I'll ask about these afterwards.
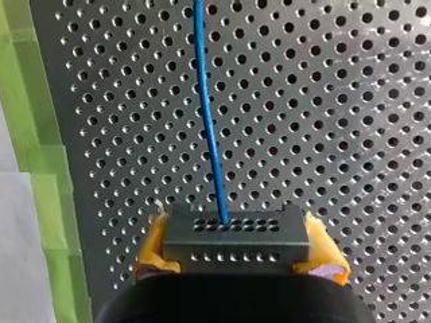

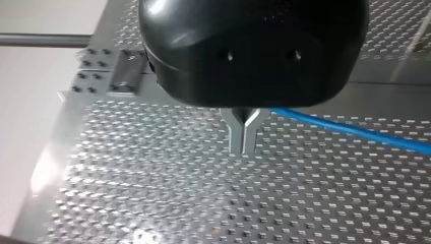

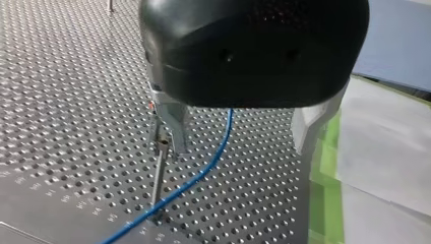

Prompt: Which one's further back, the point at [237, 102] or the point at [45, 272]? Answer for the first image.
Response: the point at [45, 272]

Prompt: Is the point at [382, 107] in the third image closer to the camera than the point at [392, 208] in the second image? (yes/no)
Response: no

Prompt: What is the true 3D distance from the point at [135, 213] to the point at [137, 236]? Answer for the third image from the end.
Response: 25 mm

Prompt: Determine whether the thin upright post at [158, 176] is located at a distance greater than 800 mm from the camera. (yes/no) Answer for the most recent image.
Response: no

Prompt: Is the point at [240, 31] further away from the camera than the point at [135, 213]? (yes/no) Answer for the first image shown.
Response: no

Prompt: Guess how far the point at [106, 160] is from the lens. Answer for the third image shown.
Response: 424 mm

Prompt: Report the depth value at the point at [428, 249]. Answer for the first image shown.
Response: 360 mm

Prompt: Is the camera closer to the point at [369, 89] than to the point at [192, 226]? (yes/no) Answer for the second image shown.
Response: no

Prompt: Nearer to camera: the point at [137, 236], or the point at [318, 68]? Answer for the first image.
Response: the point at [318, 68]

